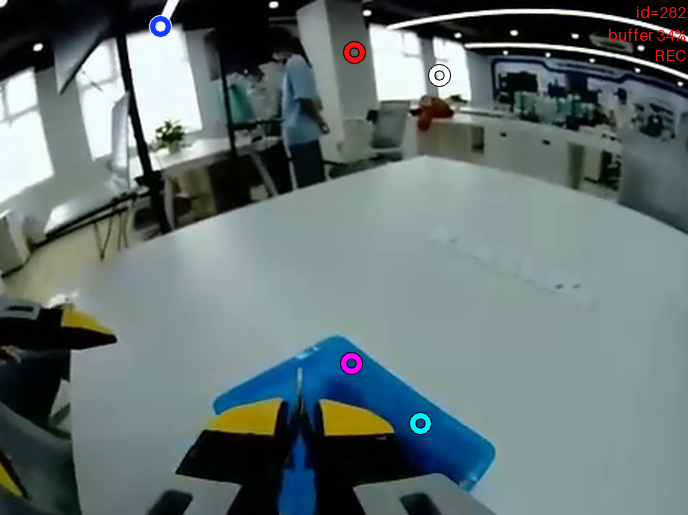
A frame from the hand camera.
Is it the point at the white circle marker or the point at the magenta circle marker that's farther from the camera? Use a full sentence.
Between the point at the white circle marker and the point at the magenta circle marker, the object deeper in the scene is the point at the white circle marker.
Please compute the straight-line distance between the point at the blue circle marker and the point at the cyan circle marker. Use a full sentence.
The distance of the point at the blue circle marker from the point at the cyan circle marker is about 4.38 m.
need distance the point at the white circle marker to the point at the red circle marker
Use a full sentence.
Measured point to point, the point at the white circle marker and the point at the red circle marker are 2.61 m apart.
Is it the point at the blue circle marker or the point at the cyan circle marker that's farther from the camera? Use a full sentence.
Out of the point at the blue circle marker and the point at the cyan circle marker, the one further from the camera is the point at the blue circle marker.
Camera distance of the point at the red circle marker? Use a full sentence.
In camera coordinates, the point at the red circle marker has a depth of 3.32 m.
